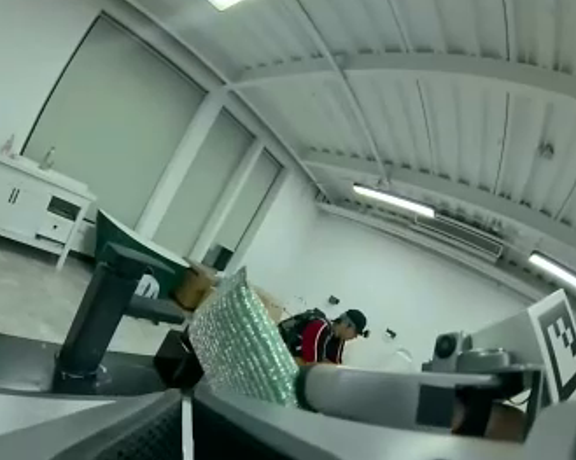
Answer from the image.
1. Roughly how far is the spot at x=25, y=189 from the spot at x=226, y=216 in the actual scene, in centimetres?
267.3 centimetres
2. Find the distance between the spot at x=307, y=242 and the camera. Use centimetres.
530.7 centimetres
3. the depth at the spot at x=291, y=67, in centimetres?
249.1 centimetres
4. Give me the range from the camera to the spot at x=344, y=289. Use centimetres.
467.1 centimetres
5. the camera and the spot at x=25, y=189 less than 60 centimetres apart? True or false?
false
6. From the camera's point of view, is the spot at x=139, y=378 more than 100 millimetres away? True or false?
true
